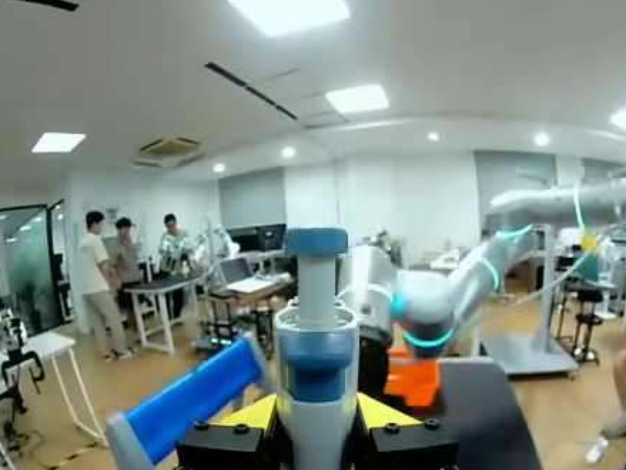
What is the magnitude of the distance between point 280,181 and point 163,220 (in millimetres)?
2439

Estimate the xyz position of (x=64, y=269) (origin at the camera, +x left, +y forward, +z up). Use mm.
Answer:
(4613, 4224, -422)

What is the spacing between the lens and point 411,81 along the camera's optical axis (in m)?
2.717

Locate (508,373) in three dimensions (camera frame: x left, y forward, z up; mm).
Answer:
(-1479, 1747, -978)

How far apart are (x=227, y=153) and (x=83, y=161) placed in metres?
2.272

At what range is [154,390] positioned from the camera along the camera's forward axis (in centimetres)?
204.0

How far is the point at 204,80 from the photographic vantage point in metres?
2.348

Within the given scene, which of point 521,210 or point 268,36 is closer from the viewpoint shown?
point 521,210

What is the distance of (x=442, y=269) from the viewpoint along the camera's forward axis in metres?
2.602

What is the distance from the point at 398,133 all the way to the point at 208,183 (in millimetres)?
4258

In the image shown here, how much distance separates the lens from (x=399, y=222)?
5.292 meters

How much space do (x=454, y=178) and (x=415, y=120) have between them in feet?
6.046

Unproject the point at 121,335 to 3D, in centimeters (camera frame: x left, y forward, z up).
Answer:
(217.2, 278.9, -104.8)

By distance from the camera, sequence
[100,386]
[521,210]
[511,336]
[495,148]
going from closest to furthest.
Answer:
[521,210] → [100,386] → [511,336] → [495,148]

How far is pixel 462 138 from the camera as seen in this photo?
14.005ft

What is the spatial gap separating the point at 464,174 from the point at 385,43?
3.624 meters

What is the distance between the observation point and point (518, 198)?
1.997 feet

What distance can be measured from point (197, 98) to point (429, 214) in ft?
13.631

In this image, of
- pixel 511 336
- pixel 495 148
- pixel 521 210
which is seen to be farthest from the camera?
pixel 495 148

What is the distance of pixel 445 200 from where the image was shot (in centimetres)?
504.5

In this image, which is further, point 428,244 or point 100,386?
point 428,244

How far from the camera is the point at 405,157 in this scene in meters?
5.215

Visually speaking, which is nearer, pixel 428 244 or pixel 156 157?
pixel 156 157
